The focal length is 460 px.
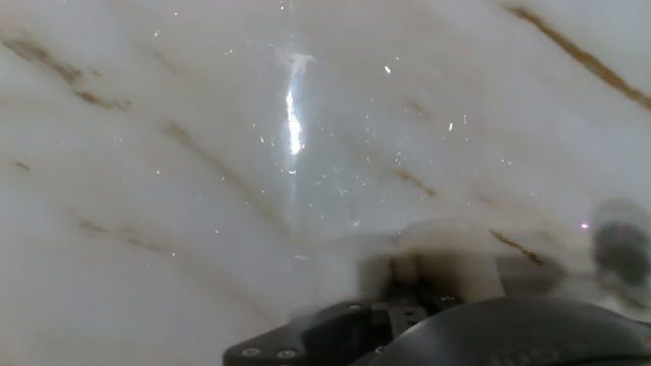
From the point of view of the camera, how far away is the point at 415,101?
22.4 centimetres

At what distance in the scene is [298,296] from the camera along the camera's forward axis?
22.3cm

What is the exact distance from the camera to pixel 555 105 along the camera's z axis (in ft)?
0.732

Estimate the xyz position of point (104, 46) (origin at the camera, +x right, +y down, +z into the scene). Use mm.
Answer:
(-112, -68, 227)

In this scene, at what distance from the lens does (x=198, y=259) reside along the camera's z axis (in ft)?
0.735

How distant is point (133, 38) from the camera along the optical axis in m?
0.226

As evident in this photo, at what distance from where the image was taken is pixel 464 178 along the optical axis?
0.223 m

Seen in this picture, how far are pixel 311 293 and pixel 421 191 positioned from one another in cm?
7.3

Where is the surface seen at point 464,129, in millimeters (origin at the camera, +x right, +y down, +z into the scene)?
(64, -27, 224)

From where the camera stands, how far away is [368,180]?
0.224 metres

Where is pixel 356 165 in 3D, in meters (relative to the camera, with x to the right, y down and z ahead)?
(0.012, -0.010, 0.224)

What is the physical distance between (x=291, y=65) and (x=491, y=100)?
0.099m

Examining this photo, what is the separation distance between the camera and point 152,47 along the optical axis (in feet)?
0.742

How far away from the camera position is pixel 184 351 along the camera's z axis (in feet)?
0.733

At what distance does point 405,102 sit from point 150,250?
144 millimetres

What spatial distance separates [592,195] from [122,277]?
0.756 ft

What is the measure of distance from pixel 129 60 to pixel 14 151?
0.072 meters

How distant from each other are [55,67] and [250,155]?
10.5 centimetres
